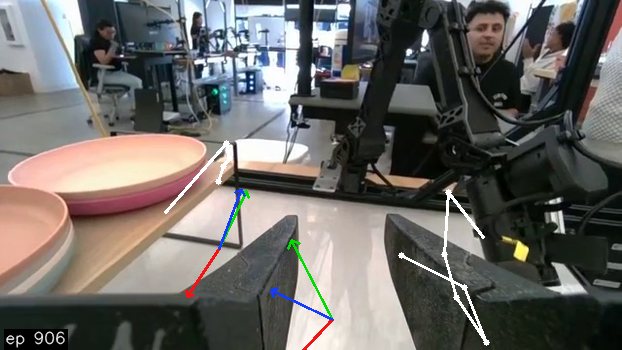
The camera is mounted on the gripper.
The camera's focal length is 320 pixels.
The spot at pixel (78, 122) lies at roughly 3704 millimeters from the camera.
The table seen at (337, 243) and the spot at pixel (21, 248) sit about 408 millimeters from each other.
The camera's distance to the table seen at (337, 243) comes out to 544 millimeters.
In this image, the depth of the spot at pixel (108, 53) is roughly 3470 millimeters.
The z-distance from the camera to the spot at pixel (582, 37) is 519 millimeters.
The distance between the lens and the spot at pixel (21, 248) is 244 millimeters.
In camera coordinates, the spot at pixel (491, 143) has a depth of 393 millimeters.
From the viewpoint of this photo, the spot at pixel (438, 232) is 580 millimeters away.
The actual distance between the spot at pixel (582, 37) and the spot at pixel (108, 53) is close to 4184 millimeters.
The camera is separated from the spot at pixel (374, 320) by 394 millimeters.
